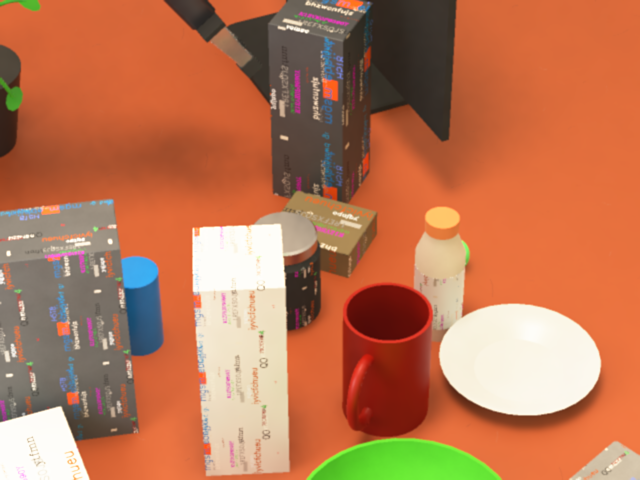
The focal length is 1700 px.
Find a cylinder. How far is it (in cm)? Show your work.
Position in the image: (143, 305)
Edge pixels: (138, 257), (148, 353)
Apparent span = sqrt((148 - 138)^2 + (353 - 257)^2) = 97 px
Real span ≈ 9.0 cm
Distance = focal length * real span / apparent span = 1700 * 9.0 / 97 = 157.7 cm
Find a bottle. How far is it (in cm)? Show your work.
Position in the image: (441, 268)
Edge pixels: (414, 273), (464, 275)
Apparent span = sqrt((464 - 414)^2 + (275 - 273)^2) = 50 px
Real span ≈ 4.4 cm
Distance = focal length * real span / apparent span = 1700 * 4.4 / 50 = 149.6 cm
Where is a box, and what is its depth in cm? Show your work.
Position in the image: (320, 97)
Edge pixels: (270, 100), (370, 102)
Apparent span = sqrt((370 - 270)^2 + (102 - 100)^2) = 100 px
Real span ≈ 10.3 cm
Distance = focal length * real span / apparent span = 1700 * 10.3 / 100 = 175.1 cm
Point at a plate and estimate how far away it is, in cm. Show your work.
Position in the image: (519, 359)
Edge pixels: (440, 359), (599, 359)
Apparent span = 599 - 440 = 159 px
Real span ≈ 14.1 cm
Distance = focal length * real span / apparent span = 1700 * 14.1 / 159 = 150.8 cm
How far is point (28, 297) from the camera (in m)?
1.341
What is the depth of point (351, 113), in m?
1.636
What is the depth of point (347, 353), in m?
1.419
